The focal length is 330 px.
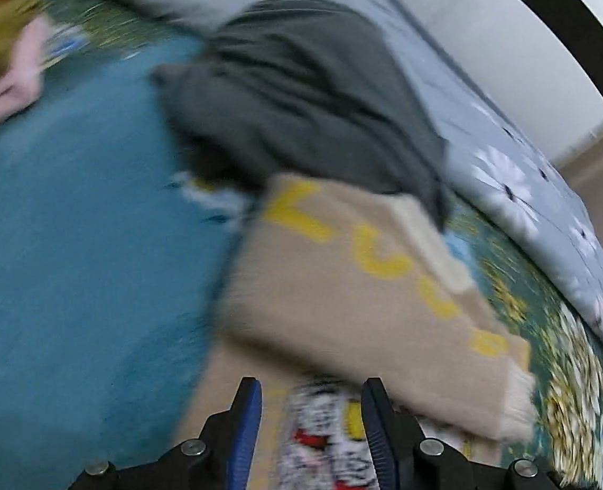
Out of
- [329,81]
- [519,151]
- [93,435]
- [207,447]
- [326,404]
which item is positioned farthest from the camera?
[519,151]

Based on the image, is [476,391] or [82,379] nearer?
[82,379]

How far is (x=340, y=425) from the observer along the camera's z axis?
204mm

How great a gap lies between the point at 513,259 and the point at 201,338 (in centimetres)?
53.1

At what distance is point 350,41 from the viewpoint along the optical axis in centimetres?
32.1

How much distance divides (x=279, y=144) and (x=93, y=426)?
258 millimetres

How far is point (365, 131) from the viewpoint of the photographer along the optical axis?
0.290 metres

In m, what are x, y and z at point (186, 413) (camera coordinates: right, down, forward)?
(-0.076, 0.106, 0.181)

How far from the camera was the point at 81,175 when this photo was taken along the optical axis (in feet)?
0.791

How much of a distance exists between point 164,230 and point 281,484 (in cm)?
21.0

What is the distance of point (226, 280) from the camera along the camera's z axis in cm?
24.9

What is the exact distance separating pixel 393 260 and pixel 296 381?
123 millimetres

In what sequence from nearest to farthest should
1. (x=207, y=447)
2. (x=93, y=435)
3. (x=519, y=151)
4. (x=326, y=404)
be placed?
(x=207, y=447), (x=93, y=435), (x=326, y=404), (x=519, y=151)

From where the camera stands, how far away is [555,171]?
112.6 centimetres

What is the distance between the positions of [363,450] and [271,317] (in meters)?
0.120

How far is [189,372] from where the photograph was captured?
0.198 metres

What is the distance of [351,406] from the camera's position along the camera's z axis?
0.215 m

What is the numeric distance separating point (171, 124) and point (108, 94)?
99 mm

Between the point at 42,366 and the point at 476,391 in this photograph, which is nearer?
the point at 42,366

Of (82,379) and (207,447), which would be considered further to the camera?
(82,379)

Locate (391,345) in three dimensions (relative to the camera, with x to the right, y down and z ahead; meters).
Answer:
(0.065, 0.071, 0.219)

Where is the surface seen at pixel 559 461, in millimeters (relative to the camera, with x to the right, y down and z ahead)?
(413, 314, 299)

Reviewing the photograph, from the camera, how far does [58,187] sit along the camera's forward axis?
0.739ft
